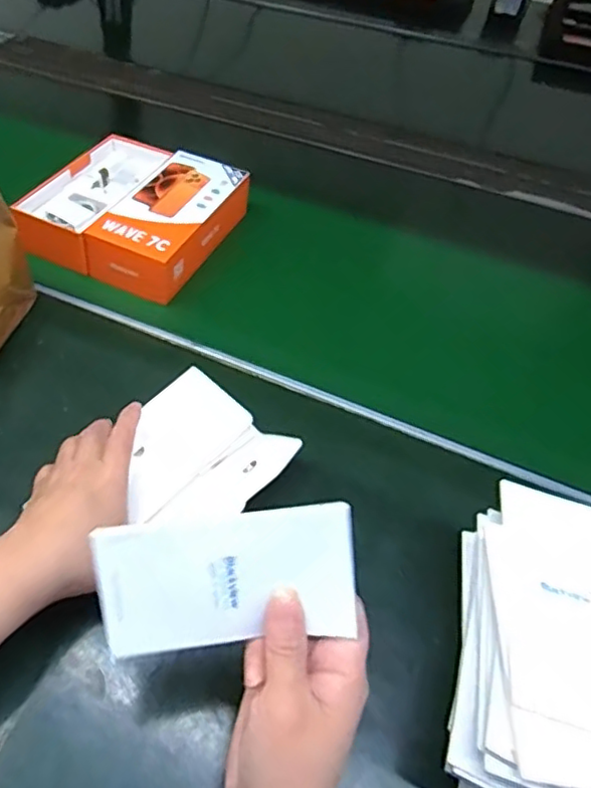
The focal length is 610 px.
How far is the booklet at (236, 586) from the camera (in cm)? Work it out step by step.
Opposite edges: (96, 588), (353, 566)
Real span ≈ 12.4 cm
Span in pixels = √((353 - 96)² + (588 - 566)²) = 258 px
Depth = focal length · real span / span in pixels = 610 · 12.4 / 258 = 29.3 cm
